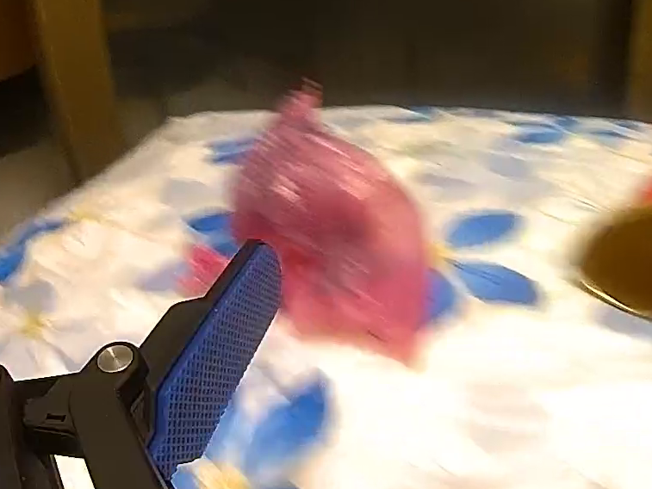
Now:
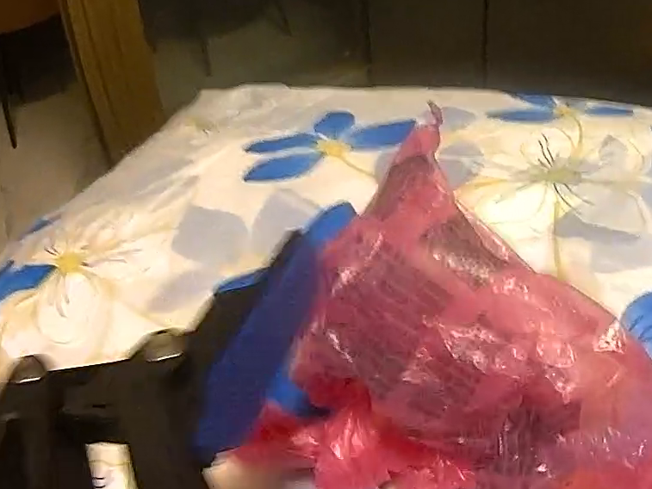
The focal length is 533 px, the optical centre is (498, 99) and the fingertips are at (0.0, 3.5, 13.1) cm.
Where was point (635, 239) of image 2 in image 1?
[466, 184]
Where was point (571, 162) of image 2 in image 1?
[432, 142]
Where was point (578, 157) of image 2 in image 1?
[439, 140]
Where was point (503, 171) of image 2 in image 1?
[382, 150]
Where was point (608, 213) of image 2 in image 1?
[451, 170]
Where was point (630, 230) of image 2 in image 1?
[465, 179]
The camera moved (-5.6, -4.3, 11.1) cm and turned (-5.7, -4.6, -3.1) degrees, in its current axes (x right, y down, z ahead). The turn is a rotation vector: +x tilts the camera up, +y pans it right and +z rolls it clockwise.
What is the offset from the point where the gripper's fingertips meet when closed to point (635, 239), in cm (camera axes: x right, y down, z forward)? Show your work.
Match in image 1: (466, 184)
Lens distortion: small
With the camera's turn undone = (466, 184) rotated by (5.7, 4.6, 3.1) degrees = (506, 130)
Parallax in x = 506 − 635 = -129 px
Pixels from centre = 506 − 498 = 8 px
Depth = (focal length × move right − pixels from centre × move ahead) ÷ parallax = (533 × (-5.6) − 8 × 11.1) ÷ (-129) = (-2984.8 − 88.8) ÷ (-129) = -3073.6 ÷ (-129) = 23.8 cm
Right of the camera ≈ 6.4 cm
Down from the camera ≈ 6.6 cm
From the fingertips = (right, down, depth) − fingertips = (6.4, 6.6, 23.8) − (0.0, 3.5, 13.1) = (6.4, 3.1, 10.7) cm
Would closing now pinch that exact spot? no
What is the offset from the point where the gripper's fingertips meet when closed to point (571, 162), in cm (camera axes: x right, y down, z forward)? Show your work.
Match in image 1: (432, 142)
Lens distortion: small
With the camera's turn undone = (432, 142) rotated by (5.7, 4.6, 3.1) degrees = (474, 86)
Parallax in x = 474 − 571 = -97 px
Pixels from centre = 474 − 498 = -24 px
Depth = (focal length × move right − pixels from centre × move ahead) ÷ parallax = (533 × (-5.6) − (-24) × 11.1) ÷ (-97) = (-2984.8 − (-266.4)) ÷ (-97) = -2718.4 ÷ (-97) = 28.0 cm
Right of the camera = (x − centre x) × depth ÷ focal length = (571 − 498) × 28.0 ÷ 533 = 3.8 cm
Down from the camera = (y − centre y) × depth ÷ focal length = (162 − 99) × 28.0 ÷ 533 = 3.3 cm
From the fingertips = (right, down, depth) − fingertips = (3.8, 3.3, 28.0) − (0.0, 3.5, 13.1) = (3.8, -0.2, 14.9) cm
Would closing now pinch that exact spot? no
